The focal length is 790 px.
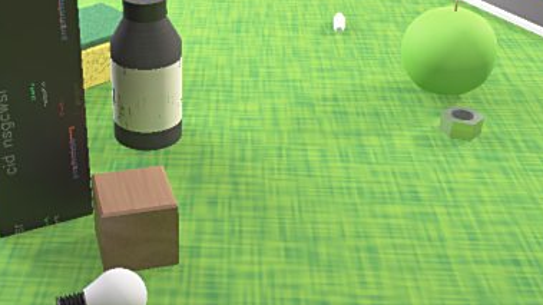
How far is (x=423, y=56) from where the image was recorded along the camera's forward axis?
0.610 m

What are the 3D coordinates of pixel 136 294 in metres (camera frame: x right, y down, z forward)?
(-0.067, 0.070, 0.389)

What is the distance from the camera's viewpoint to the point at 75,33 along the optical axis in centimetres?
41.5

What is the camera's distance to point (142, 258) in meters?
0.432

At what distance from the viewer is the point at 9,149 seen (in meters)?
0.428

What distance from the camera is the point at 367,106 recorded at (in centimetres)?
62.0

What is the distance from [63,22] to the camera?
408mm

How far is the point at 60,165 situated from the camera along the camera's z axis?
0.450m

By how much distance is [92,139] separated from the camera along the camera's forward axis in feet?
1.823

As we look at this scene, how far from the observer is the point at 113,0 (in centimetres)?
79.4
